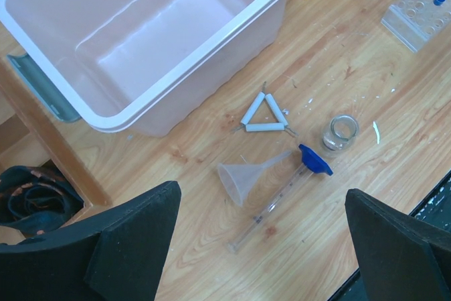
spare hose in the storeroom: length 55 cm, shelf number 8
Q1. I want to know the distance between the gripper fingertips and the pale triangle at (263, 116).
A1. Measured from the fingertips, the pale triangle at (263, 116) is 288 mm away.

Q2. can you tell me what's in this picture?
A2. a robot gripper's dark fingers are open over a wood-look surface with a clear funnel, a clear tube with a blue end, a small glass container, a triangle of pale tubes and a big pale plastic bin.

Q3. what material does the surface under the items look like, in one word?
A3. wood

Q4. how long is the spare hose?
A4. 55 cm

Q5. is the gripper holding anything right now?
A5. no, nothing

